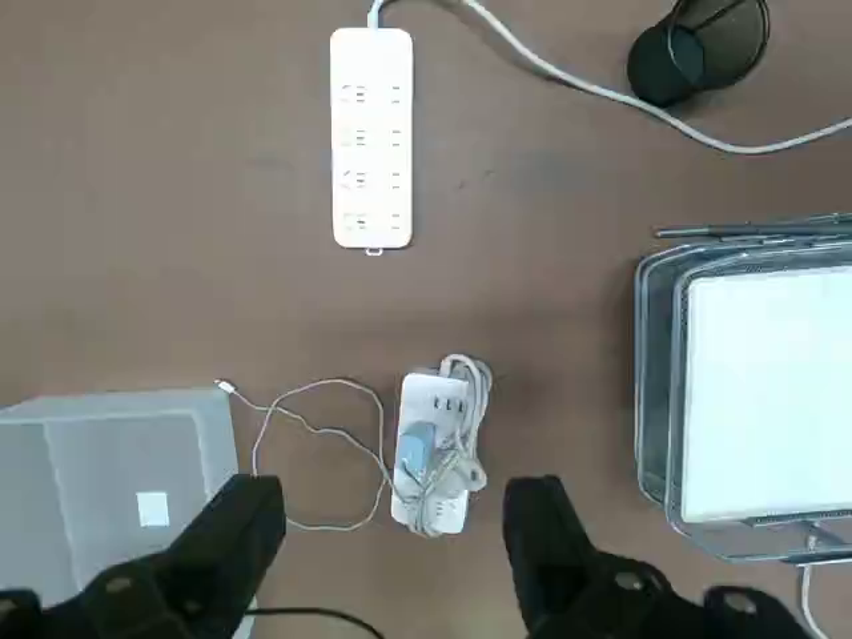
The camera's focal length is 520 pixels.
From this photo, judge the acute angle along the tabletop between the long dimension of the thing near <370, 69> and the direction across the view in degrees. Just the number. 90
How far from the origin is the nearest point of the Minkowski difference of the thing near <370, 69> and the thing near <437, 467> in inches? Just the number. 5.0
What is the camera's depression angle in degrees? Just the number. 79
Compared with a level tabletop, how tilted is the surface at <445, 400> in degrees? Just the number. 17
